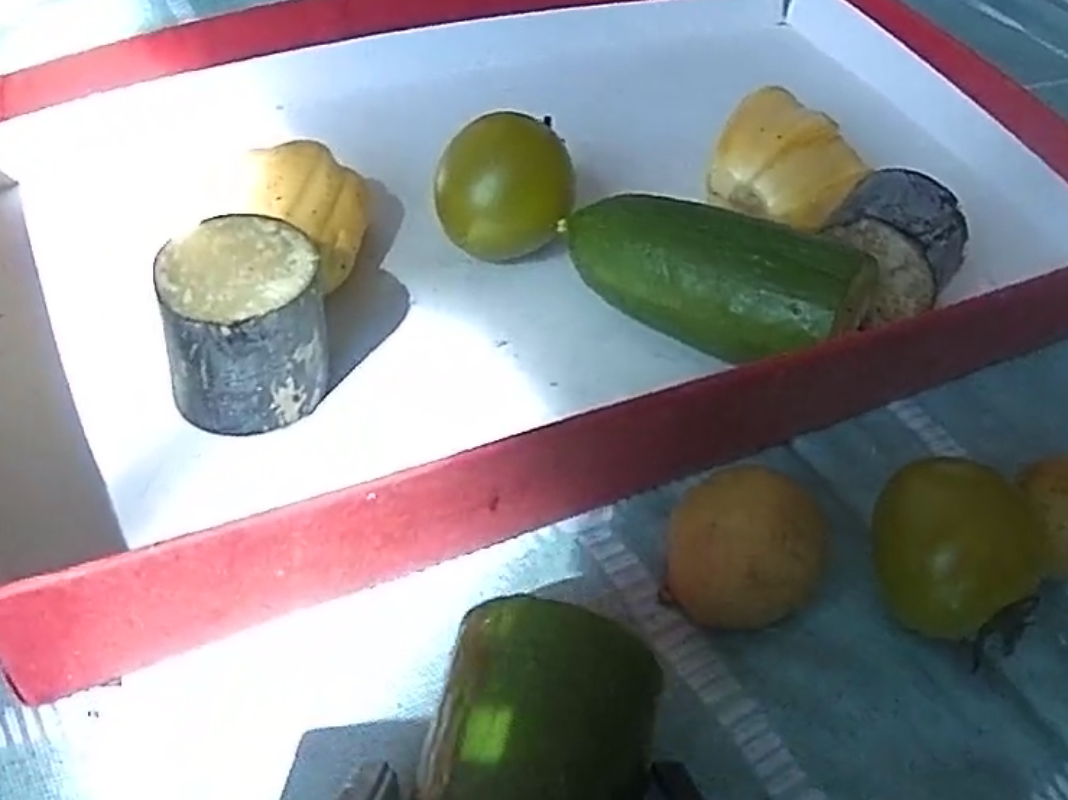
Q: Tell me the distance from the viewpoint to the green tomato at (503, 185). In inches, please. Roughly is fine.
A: 10 inches.
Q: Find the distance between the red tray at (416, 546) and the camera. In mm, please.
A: 193 millimetres.
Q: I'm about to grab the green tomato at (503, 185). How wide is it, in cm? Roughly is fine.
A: 3 centimetres.
